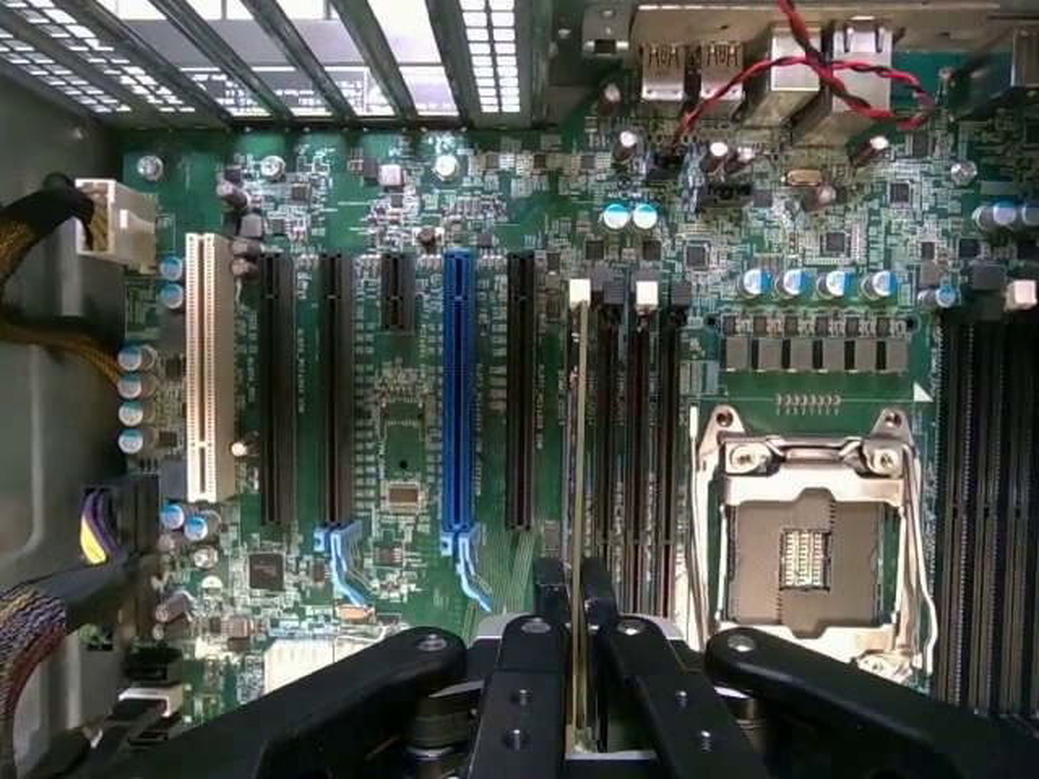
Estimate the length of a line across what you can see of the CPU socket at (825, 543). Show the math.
Real size ≈ 7.7 cm
Endpoints: (689, 542), (923, 544)
Apparent size = √((923 − 689)² + (544 − 542)²) = 234 px
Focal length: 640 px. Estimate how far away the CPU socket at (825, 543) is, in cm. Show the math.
Distance from the camera = focal length × real size ÷ apparent size = 640 × 7.7 ÷ 234 = 21.1 cm
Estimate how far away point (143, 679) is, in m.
0.212
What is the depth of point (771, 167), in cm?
20.9
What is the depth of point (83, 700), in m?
0.211
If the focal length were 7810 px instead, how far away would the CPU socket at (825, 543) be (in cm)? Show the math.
Distance from the camera = focal length × real size ÷ apparent size = 7810 × 7.7 ÷ 234 = 257.0 cm
